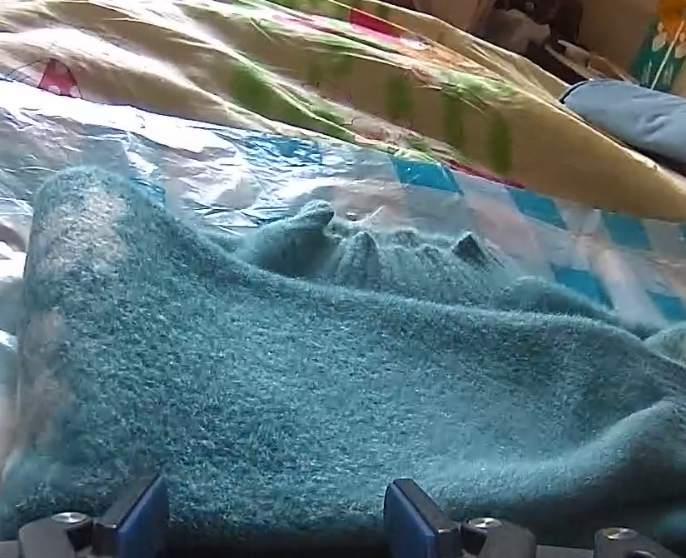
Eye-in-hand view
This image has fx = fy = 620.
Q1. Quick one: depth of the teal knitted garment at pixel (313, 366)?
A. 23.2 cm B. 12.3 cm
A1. A.

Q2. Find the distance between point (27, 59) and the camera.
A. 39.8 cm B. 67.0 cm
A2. A.

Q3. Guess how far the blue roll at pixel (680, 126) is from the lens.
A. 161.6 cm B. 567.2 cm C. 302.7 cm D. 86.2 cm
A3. D.

